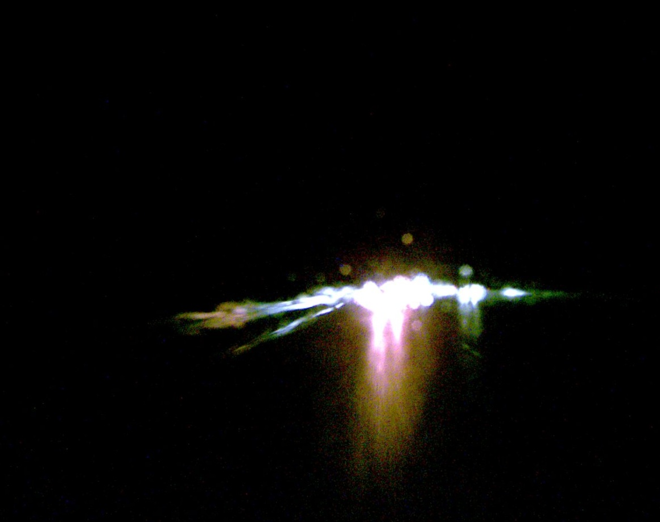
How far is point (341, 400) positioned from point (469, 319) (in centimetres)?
1686

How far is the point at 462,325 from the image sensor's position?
1965 cm

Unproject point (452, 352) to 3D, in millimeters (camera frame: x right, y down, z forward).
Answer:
(2979, 2221, 12299)

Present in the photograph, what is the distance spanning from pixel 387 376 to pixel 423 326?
1101 cm

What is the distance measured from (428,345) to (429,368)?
4037 mm

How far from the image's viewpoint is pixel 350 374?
389 inches

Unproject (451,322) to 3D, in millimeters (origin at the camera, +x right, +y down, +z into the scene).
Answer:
(5216, 2601, 21687)

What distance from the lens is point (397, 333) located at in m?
18.0

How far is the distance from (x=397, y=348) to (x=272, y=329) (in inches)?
331

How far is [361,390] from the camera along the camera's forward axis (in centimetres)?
834

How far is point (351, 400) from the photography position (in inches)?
301

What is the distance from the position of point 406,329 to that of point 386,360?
25.5 feet

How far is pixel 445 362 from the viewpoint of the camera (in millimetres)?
10757

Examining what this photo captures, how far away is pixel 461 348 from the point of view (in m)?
13.1

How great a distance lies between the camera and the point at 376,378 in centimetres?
927

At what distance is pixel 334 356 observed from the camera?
12590 millimetres

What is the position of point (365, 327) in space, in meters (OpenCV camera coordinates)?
(1.45, 2.67, 20.74)

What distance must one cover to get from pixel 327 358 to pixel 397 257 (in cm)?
938
